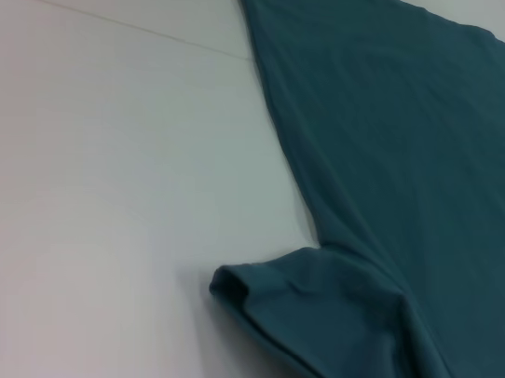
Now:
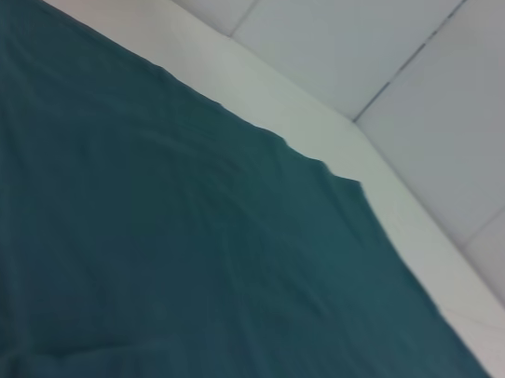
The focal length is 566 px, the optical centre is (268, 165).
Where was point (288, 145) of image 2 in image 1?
[496, 38]
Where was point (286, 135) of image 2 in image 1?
[491, 27]
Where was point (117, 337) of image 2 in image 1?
[407, 208]
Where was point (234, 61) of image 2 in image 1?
out of view
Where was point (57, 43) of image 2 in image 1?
out of view
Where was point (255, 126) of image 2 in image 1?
[461, 24]
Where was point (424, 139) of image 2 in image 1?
out of view
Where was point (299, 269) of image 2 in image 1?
out of view
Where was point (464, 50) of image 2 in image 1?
out of view
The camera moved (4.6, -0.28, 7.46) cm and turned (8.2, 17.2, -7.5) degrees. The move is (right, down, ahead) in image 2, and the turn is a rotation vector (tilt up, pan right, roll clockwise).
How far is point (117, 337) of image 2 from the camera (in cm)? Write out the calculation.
Match in image 1: (407, 208)
Lens distortion: small
Without the rotation = (407, 208) rotated by (-8.2, -17.2, 7.5) degrees = (224, 296)
Disparity in x = 224 − 117 = 107 px
Pixels from centre = 224 − 268 = -44 px
Depth = (focal length × move right − pixels from centre × move ahead) / disparity = (566 × 4.6 − (-44) × 7.46) / 107 = (2603.6 − (-328.24)) / 107 = 2931.84 / 107 = 27.4 cm
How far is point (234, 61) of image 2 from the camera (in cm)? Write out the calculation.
Match in image 1: out of view, so can't triangulate
Depth by eye ≈ 90.9 cm
